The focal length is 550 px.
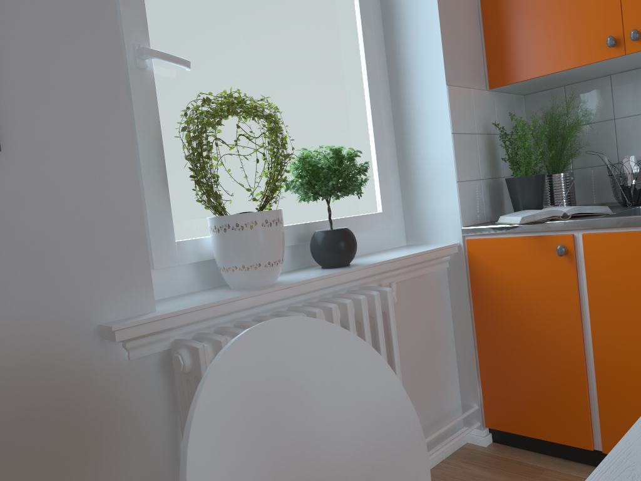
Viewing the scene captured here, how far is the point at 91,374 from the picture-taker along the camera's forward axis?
1219mm

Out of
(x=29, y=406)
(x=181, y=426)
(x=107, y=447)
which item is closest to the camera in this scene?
(x=29, y=406)

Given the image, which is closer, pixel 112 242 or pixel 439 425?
pixel 112 242

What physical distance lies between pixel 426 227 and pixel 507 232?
13.6 inches

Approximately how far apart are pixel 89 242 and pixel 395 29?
159 centimetres

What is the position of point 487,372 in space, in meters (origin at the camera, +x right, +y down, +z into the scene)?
(0.71, 0.54, 2.14)

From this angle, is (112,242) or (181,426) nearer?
(112,242)

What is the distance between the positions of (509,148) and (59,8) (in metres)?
1.73

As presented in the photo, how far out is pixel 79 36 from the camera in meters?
1.24

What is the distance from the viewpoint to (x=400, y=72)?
227cm

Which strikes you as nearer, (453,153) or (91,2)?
(91,2)

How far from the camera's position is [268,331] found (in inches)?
27.6

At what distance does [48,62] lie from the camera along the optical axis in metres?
1.19

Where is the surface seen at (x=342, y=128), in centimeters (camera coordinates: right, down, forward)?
(15, -40, 208)

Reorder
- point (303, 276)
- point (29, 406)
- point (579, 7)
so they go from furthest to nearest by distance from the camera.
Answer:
1. point (579, 7)
2. point (303, 276)
3. point (29, 406)

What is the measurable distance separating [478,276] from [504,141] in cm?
58

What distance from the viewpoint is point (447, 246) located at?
211 cm

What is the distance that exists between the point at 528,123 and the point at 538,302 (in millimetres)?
852

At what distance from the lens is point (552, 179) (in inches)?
91.8

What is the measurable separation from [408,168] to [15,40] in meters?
1.55

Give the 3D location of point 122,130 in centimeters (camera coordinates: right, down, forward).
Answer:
(-42, -24, 130)

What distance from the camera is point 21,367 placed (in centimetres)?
112

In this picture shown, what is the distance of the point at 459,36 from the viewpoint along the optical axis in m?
2.22
